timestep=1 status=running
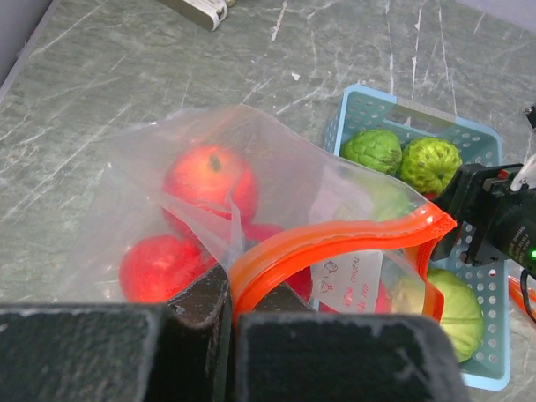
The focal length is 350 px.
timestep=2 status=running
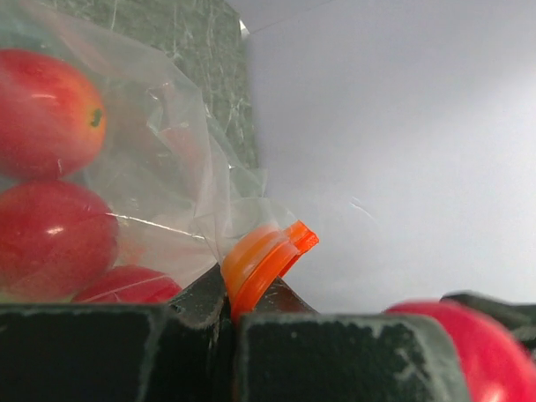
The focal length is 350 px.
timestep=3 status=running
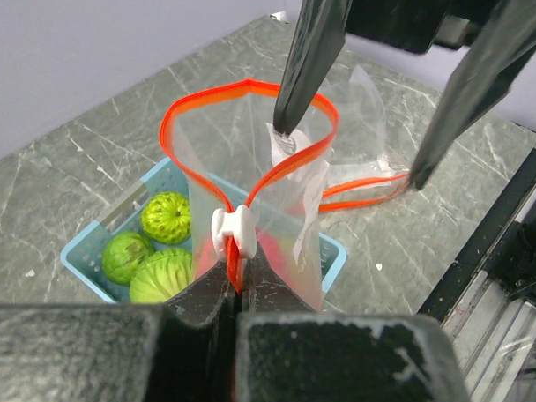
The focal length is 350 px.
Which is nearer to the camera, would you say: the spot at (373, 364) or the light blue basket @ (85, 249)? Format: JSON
{"value": "spot at (373, 364)"}

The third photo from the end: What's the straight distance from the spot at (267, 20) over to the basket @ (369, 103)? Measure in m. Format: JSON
{"value_m": 0.215}

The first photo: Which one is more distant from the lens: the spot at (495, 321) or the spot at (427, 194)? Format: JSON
{"value": "spot at (427, 194)"}

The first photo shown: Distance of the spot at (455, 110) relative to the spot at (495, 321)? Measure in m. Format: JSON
{"value_m": 0.324}

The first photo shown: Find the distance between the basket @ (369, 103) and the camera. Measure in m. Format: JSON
{"value_m": 0.404}

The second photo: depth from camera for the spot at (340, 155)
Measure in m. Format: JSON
{"value_m": 0.758}

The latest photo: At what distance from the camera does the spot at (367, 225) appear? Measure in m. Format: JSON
{"value_m": 0.527}

